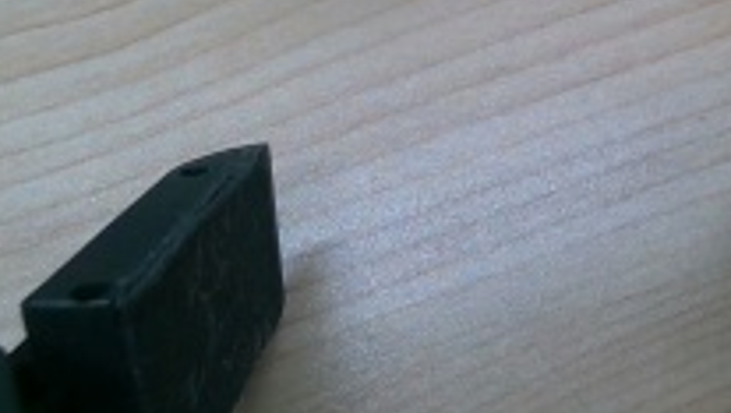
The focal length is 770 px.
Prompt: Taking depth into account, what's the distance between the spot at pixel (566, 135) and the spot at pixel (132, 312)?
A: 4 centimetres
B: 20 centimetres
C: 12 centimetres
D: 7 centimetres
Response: D

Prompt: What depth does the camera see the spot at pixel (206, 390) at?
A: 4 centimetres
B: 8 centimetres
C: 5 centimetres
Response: B

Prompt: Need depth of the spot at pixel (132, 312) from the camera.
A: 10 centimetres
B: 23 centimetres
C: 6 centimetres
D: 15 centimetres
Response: C

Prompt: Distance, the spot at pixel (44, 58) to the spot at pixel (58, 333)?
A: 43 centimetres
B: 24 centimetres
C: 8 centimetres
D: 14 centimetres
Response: C

